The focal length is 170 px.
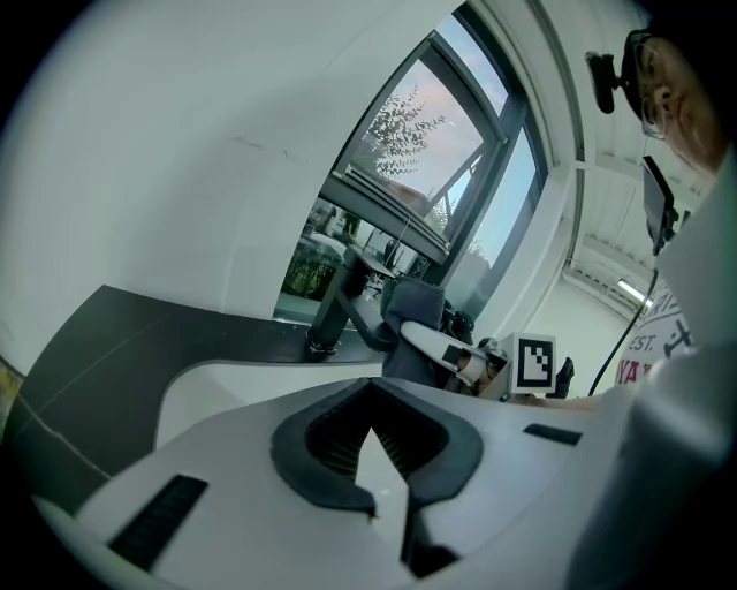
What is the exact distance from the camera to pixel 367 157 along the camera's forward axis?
1.752 ft

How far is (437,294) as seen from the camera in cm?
19.0

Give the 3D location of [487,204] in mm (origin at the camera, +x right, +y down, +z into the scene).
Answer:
(667, -494, 803)

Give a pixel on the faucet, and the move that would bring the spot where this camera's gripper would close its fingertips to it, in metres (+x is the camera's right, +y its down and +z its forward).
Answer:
[335,303], offset (-0.060, -0.036, 0.162)

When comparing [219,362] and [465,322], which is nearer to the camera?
[219,362]

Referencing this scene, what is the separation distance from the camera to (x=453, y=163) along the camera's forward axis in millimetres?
694

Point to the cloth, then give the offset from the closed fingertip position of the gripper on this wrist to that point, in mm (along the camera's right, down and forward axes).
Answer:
(413, 317), offset (46, -24, 91)

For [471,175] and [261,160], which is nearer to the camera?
[261,160]

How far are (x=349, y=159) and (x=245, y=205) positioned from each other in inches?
16.28

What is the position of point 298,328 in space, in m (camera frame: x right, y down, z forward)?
(-0.135, 0.071, 0.320)

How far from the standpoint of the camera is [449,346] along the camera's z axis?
17.5 cm

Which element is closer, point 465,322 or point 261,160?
point 261,160

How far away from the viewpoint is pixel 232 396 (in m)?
0.161

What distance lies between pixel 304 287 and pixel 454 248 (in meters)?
0.959

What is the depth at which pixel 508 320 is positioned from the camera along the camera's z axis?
1379 mm

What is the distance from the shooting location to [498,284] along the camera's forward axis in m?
1.384

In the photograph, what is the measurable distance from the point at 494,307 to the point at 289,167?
5.717 feet

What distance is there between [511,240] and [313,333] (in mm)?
1852

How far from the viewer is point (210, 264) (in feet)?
0.736
